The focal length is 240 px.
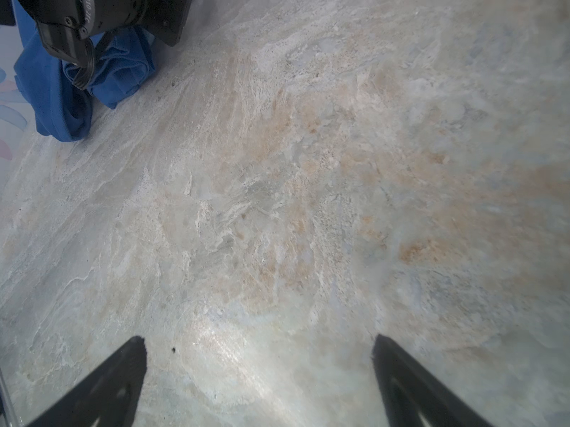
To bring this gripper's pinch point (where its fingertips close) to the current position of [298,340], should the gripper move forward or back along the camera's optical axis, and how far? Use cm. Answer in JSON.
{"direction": "forward", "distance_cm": 9.0}

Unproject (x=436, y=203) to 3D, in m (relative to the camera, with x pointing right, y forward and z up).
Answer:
(0.098, 0.168, 0.006)

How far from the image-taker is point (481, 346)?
0.486 ft

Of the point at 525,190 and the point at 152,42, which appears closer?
the point at 525,190

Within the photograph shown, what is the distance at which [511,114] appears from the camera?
0.537ft

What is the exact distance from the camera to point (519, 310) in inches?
5.73

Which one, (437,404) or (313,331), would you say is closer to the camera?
(437,404)

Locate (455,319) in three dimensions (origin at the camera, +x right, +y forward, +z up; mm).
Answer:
(100, 154, -59)

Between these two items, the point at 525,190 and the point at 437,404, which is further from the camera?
the point at 525,190

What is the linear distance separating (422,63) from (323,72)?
7.5 centimetres

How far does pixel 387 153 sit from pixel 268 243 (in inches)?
4.48

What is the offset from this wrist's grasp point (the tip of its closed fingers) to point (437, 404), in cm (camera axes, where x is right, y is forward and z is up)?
(4.9, -2.8, 0.4)

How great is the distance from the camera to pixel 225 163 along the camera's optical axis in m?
0.240

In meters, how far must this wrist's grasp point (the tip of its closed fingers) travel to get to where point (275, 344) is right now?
0.106

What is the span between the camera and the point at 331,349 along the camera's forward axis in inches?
6.86

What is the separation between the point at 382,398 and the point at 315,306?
91 millimetres

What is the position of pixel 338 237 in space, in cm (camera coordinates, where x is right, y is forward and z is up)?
(3.9, 18.7, -1.7)

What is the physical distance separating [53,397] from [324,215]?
0.394m

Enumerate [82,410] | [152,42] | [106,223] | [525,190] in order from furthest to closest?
[152,42], [106,223], [525,190], [82,410]

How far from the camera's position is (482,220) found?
0.159 metres

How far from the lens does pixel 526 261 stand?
5.85 inches

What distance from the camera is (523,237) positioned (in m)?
0.151

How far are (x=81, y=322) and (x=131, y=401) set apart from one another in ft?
0.958

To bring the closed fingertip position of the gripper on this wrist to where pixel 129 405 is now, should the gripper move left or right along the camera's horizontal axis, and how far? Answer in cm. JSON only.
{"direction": "left", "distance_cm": 4.3}

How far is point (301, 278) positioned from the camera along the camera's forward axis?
0.627 ft

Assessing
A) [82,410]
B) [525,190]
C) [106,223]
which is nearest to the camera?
[82,410]
